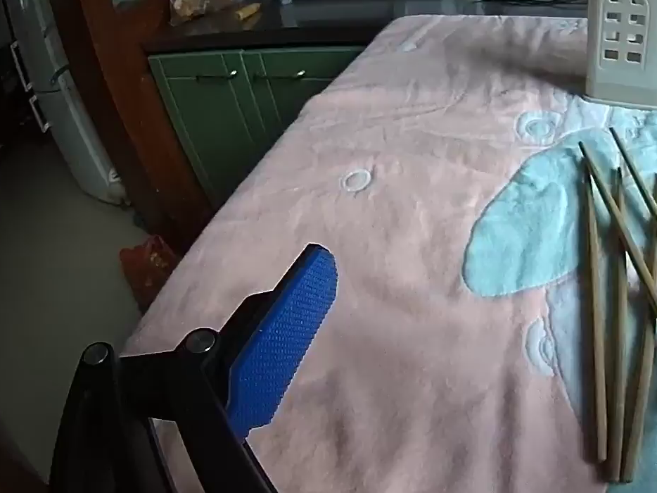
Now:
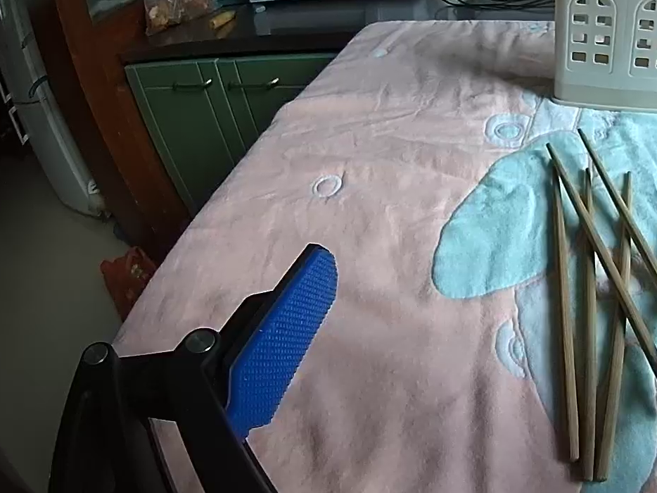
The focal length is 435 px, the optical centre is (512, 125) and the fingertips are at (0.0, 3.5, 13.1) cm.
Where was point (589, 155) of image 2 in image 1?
[621, 154]
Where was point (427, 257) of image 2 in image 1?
[457, 254]
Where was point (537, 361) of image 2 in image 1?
[567, 361]
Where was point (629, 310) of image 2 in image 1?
out of view
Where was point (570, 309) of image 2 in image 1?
[601, 309]
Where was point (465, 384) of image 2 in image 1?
[494, 383]
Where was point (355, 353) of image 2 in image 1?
[383, 350]
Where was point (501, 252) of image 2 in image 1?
[532, 250]
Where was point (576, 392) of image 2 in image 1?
[605, 393]
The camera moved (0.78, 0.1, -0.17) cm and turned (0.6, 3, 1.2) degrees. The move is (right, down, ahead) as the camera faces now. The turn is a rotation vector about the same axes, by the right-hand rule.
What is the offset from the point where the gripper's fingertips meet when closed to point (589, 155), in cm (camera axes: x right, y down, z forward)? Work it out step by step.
In image 1: (621, 154)
Lens distortion: small
With the camera's turn undone = (621, 154) rotated by (-0.6, -3, -1.2) degrees = (598, 156)
Disparity in x = 598 - 589 = 9 px, too small to triangulate
Depth ≈ 34.7 cm
Right of the camera ≈ 6.3 cm
Down from the camera ≈ 2.4 cm
From the fingertips = (right, down, depth) - fingertips = (6.3, 2.4, 34.7) - (0.0, 3.5, 13.1) = (6.3, -1.1, 21.6) cm
Is that point where the fingertips would close? no
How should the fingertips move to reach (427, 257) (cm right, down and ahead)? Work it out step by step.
In image 1: (457, 254)
Lens distortion: small
With the camera's turn undone = (457, 254) rotated by (-0.6, -3, -1.2) degrees = (436, 261)
Disparity in x = 436 - 427 = 9 px, too small to triangulate
Depth ≈ 27.7 cm
Right of the camera ≈ -5.7 cm
Down from the camera ≈ 8.8 cm
From the fingertips = (right, down, depth) - fingertips = (-5.7, 8.8, 27.7) - (0.0, 3.5, 13.1) = (-5.7, 5.3, 14.6) cm
Is that point where the fingertips would close? no
